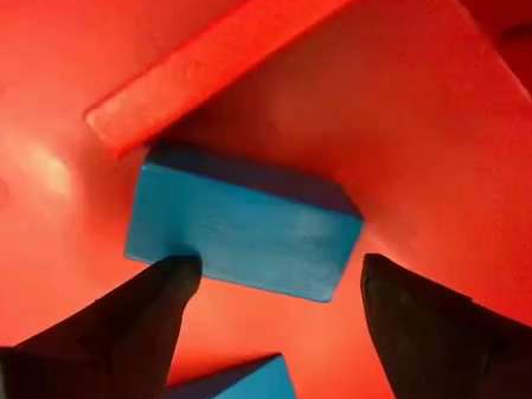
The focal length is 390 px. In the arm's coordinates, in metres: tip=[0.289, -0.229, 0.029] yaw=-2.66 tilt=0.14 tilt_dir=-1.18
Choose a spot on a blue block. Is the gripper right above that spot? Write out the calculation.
Blue block: pixel (268, 220)
Where the gripper would land: (279, 268)
Offset right in the image ≈ -0.004 m
Offset up in the image ≈ 0.014 m
Image right, in the arm's axes = (cos(yaw), sin(yaw)) = (cos(-2.66), sin(-2.66)) = (-0.886, -0.463)
Image up, in the arm's axes = (-sin(yaw), cos(yaw)) = (0.463, -0.886)
Move = offset right × image right + offset up × image up = -0.004 × (-0.886, -0.463) + 0.014 × (0.463, -0.886) = (0.010, -0.011) m
New position = tip + move = (0.289, -0.229) + (0.010, -0.011) = (0.299, -0.240) m
Distance to move = √(0.010² + (-0.011)²) = 0.015 m
Lined up (within 0.02 m)? 0.015 < 0.02, so yes
